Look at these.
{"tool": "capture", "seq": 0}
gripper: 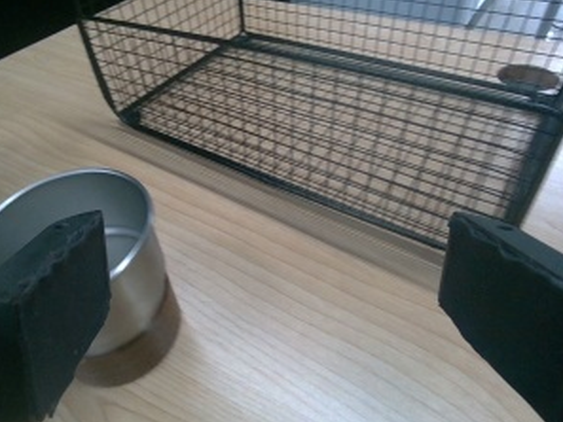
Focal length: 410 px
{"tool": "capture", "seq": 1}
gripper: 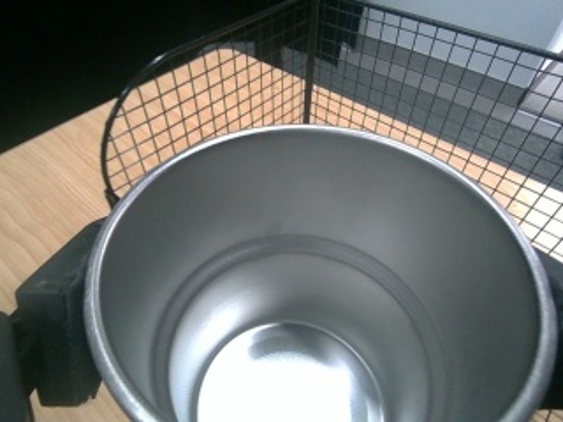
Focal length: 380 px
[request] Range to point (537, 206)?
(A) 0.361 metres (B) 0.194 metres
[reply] A
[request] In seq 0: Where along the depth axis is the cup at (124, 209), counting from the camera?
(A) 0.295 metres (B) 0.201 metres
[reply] B
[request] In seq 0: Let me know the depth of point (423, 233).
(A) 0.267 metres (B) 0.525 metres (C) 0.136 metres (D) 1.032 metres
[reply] A
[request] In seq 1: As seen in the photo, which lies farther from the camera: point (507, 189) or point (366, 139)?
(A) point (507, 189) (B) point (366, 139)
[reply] A
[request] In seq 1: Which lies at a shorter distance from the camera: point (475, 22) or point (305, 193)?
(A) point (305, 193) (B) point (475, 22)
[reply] A
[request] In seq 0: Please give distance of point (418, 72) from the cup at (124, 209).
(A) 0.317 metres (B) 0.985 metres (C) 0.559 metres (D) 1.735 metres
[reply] A
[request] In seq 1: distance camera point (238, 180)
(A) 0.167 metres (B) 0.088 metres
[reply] B
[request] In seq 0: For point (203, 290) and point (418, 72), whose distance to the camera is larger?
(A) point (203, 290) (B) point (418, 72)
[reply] B
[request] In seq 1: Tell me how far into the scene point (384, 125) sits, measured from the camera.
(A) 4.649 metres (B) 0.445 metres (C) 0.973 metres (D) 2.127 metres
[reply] B
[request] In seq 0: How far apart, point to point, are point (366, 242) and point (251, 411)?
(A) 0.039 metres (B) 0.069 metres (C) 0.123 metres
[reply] C
